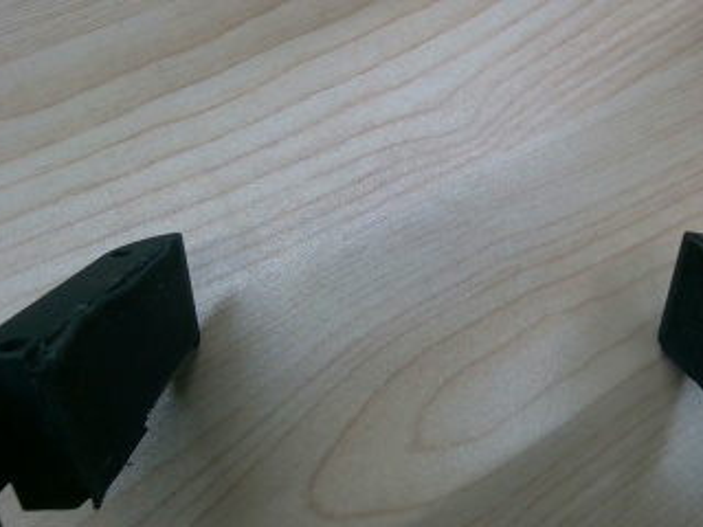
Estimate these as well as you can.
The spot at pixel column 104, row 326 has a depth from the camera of 2.6 in.
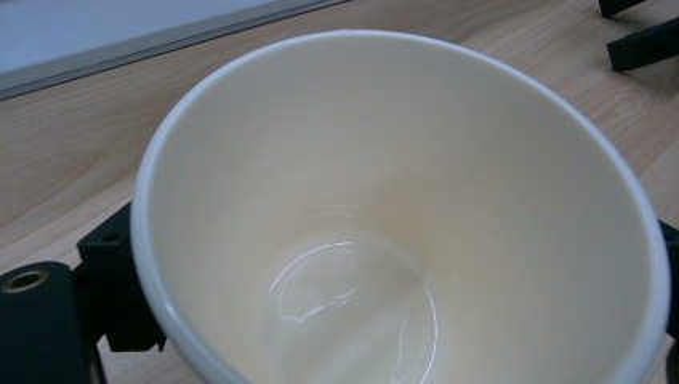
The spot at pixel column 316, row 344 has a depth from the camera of 4.2 in.
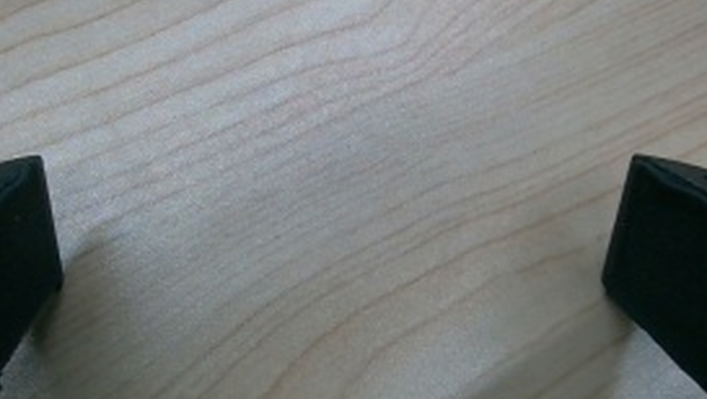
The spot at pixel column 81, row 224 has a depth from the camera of 3.7 in.
